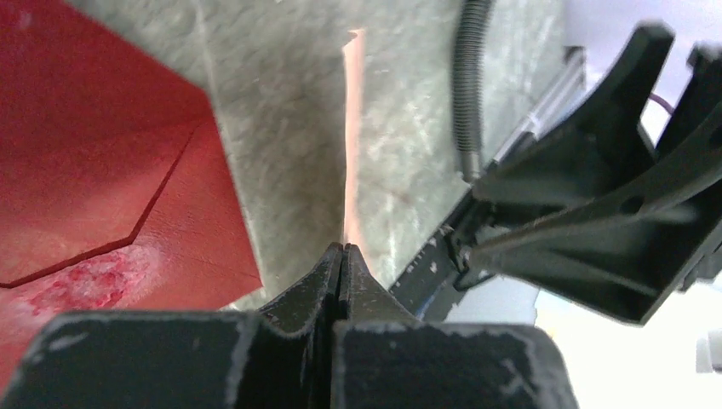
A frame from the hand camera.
Measured from the camera, pixel (151, 80) is 16.8 centimetres away.
Pixel (364, 280) appears at a camera distance of 10.1 centimetres.
Of pixel (603, 281) and pixel (564, 180), the lower depth value goes to pixel (603, 281).
The distance between the camera and pixel (50, 77) comes out to 14.0 centimetres.
Straight-line distance, pixel (277, 181) to pixel (50, 77): 12.1 centimetres.
Out of pixel (277, 181) and pixel (608, 240), the one further from the camera is pixel (277, 181).
Taking depth into account, pixel (603, 281) and pixel (608, 240) are 2.5 centimetres apart.
